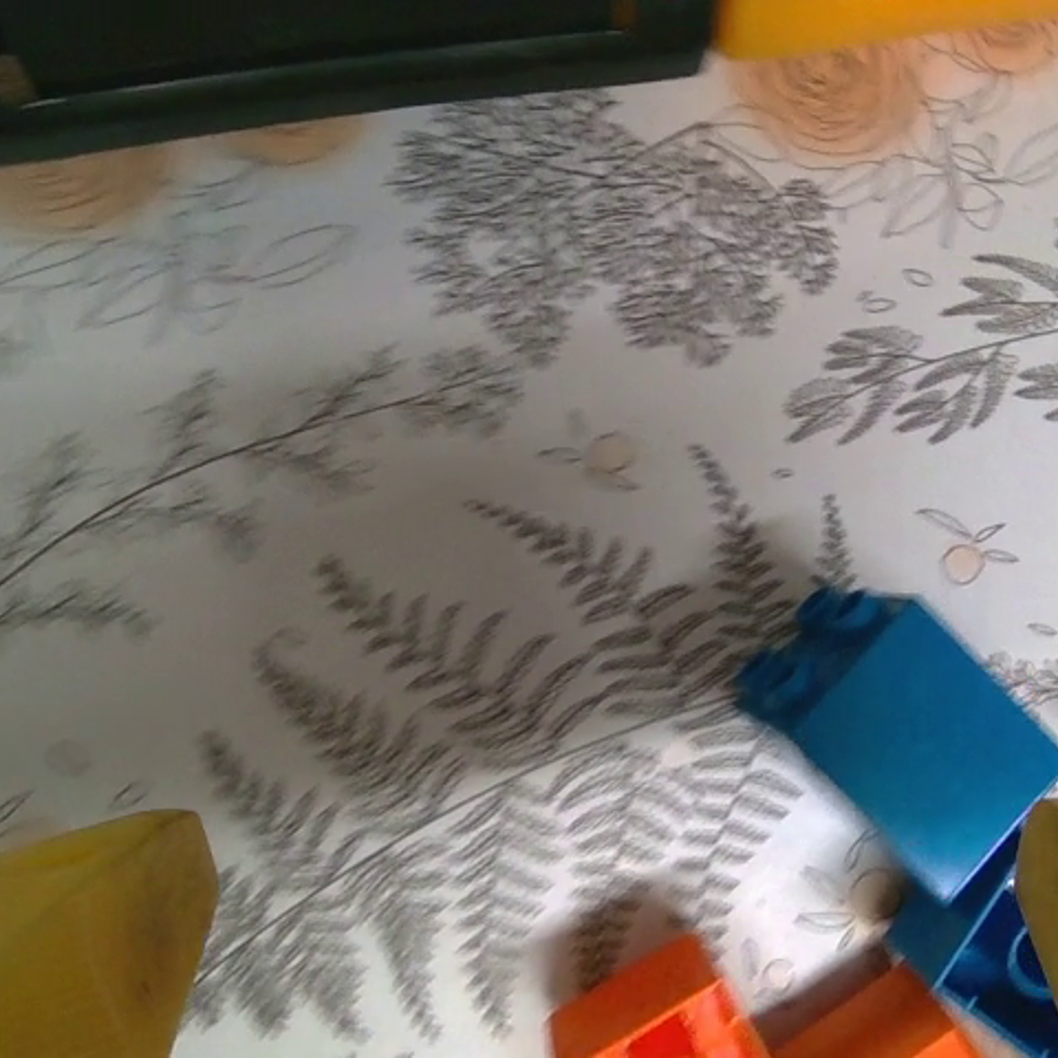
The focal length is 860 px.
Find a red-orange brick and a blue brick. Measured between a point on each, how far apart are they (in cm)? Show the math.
Red-orange brick: at (657, 1003), depth ≈ 14.0 cm
Blue brick: at (911, 739), depth ≈ 13.5 cm
Offset in the image plane ≈ 6.0 cm
Depth offset = 14.0 - 13.5 = 0.5 cm
Distance = √(offset in the image plane² + depth offset²) = √(6.0² + 0.5²) = 6.0 cm
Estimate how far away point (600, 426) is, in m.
0.163
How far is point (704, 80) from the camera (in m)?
0.168
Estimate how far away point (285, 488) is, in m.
0.156
